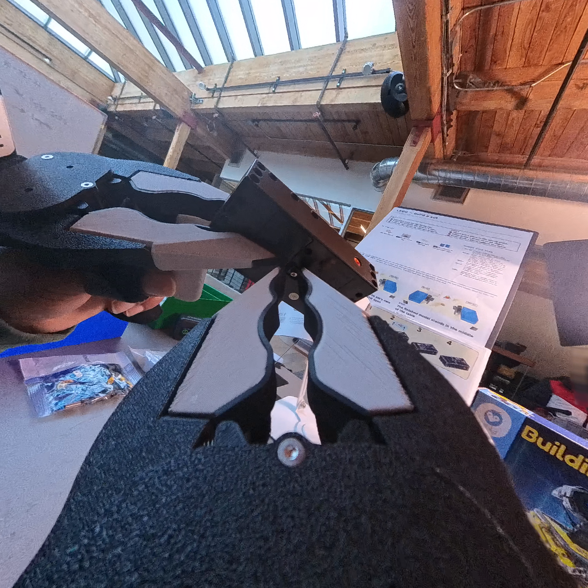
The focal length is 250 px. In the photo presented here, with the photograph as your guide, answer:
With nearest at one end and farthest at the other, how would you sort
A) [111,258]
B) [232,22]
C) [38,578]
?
[38,578], [111,258], [232,22]

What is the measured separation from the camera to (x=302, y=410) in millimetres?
538

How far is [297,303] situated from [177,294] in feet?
0.27

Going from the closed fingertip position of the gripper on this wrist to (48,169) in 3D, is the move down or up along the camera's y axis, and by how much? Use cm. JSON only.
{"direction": "up", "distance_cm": 5.7}

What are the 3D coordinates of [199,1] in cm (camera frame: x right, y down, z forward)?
(-161.7, -498.5, 420.7)

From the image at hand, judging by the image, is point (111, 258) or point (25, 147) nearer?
point (111, 258)

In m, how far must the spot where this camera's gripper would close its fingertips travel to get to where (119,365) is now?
0.43

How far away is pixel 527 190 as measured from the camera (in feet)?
7.94

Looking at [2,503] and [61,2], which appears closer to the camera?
[2,503]

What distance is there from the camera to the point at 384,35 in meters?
3.02

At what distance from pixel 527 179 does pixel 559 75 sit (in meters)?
0.80

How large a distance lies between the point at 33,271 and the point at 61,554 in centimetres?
15.3

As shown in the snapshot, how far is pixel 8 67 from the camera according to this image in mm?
1509

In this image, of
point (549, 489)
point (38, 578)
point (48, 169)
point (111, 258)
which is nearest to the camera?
point (38, 578)

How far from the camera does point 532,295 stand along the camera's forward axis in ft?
10.22

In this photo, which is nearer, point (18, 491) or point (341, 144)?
point (18, 491)

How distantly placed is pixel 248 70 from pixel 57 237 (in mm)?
5699

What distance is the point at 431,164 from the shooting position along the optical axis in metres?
2.93

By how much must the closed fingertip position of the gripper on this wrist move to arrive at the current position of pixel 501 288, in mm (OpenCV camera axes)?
(348, 5, 261)

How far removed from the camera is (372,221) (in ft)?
8.97

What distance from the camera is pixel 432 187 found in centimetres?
368.2

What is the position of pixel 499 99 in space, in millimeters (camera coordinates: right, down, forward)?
(1940, -1836, 2335)

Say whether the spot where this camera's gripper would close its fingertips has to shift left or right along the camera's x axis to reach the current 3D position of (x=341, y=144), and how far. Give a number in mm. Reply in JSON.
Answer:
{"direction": "right", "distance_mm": 876}

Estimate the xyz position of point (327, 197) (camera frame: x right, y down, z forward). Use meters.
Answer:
(0.638, -1.827, 4.650)

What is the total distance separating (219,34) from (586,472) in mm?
6570

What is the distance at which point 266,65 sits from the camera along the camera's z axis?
13.312 ft

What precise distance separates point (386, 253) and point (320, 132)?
16.075 ft
